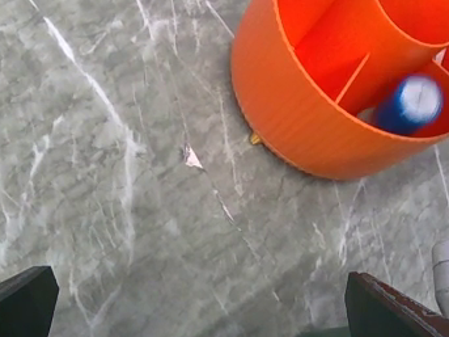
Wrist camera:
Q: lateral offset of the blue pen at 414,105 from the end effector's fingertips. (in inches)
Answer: 4.4 inches to the right
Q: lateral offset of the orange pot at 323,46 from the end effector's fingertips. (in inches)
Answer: 2.6 inches to the right
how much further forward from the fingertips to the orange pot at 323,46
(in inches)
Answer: 7.8 inches
